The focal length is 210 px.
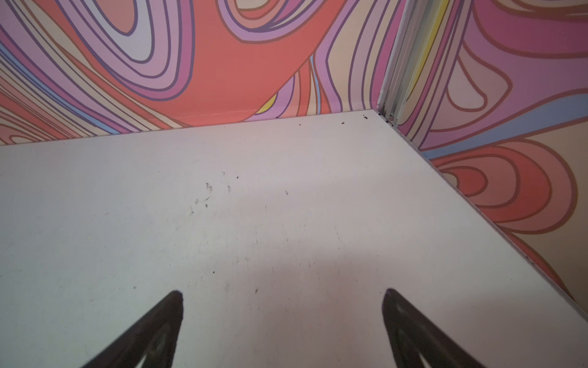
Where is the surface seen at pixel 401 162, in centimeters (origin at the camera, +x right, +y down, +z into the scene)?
(16.9, -2.9, 29.6)

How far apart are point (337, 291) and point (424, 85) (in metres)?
0.345

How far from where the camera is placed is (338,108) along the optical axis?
43.1 centimetres

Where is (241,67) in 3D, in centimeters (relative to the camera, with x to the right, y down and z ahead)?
(-7.5, -19.1, 36.4)

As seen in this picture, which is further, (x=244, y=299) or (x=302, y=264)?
(x=302, y=264)

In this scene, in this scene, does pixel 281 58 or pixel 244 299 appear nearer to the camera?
pixel 244 299

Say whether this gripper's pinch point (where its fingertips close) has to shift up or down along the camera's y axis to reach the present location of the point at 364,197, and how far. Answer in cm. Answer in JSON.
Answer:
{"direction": "up", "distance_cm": 3.5}

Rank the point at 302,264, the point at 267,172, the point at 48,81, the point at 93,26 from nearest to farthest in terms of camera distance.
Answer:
the point at 302,264 → the point at 267,172 → the point at 93,26 → the point at 48,81

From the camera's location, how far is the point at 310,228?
21.9 cm

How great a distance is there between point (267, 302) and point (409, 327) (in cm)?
11.6

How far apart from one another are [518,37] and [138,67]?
50.7 cm

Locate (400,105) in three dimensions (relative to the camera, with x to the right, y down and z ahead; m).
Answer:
(0.224, -0.139, 0.393)

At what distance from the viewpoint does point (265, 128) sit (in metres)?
0.368

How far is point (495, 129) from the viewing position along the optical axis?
24.2 centimetres

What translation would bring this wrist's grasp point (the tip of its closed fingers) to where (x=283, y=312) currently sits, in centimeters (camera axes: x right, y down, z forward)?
(-0.1, 4.5, 6.9)

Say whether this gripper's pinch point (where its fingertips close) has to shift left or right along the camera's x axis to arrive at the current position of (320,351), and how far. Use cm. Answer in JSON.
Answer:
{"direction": "right", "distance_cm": 2.6}

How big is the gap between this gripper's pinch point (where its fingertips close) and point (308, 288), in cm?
9.0

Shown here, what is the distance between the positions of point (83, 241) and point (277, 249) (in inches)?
7.93

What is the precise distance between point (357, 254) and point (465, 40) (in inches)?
11.68

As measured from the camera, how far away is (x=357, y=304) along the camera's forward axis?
0.549 feet

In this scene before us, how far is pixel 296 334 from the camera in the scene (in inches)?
6.06

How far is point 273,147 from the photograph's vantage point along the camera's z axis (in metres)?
0.327

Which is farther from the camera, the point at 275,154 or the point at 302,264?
the point at 275,154

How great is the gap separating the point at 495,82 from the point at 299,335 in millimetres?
327

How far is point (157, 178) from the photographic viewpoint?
0.280 metres

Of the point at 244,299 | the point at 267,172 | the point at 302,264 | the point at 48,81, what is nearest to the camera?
the point at 244,299

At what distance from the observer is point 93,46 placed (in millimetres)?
321
